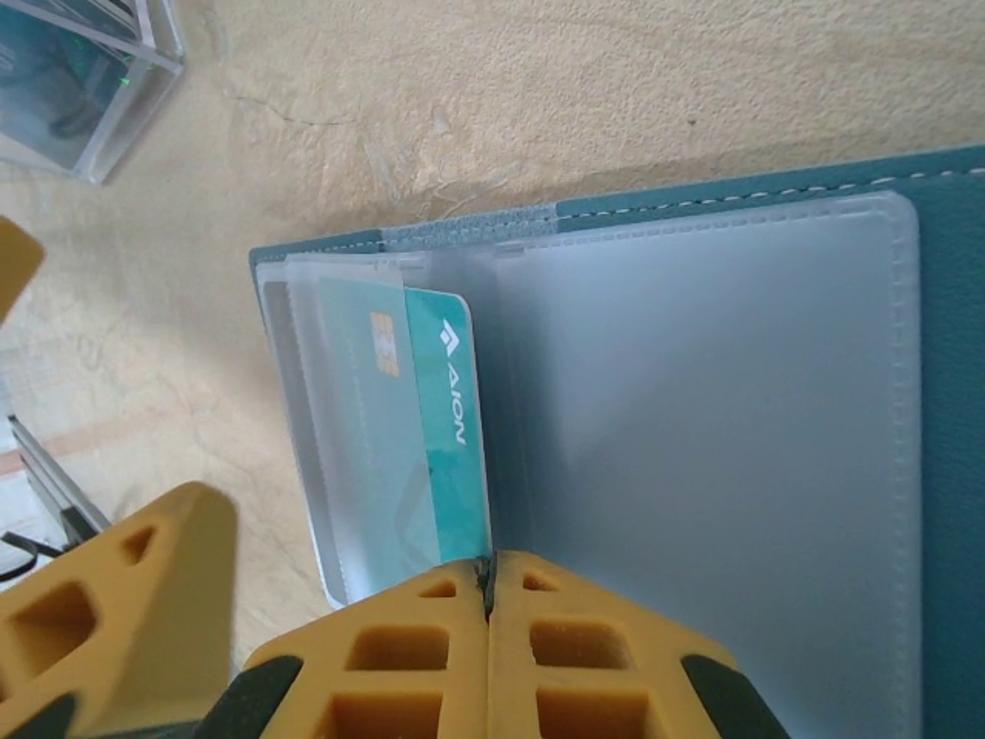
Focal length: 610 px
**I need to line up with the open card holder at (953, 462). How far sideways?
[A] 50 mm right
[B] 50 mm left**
A

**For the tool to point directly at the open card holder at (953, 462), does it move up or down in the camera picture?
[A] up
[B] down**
A

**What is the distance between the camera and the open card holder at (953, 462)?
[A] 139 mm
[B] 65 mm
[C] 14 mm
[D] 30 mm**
B

